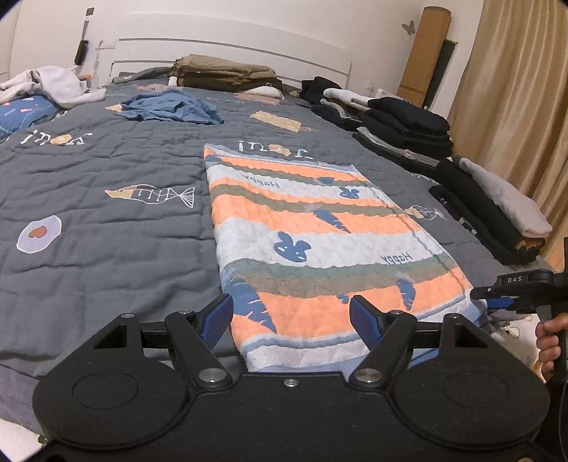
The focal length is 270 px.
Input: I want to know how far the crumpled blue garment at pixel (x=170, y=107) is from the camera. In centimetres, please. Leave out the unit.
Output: 66.4
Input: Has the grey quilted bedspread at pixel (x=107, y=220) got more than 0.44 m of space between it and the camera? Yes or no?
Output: no
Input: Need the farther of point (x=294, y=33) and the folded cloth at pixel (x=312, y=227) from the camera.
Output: point (x=294, y=33)
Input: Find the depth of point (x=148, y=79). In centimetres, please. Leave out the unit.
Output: 122.2
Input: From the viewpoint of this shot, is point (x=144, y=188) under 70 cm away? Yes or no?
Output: yes
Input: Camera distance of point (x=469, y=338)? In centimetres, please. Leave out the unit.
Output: 7.2
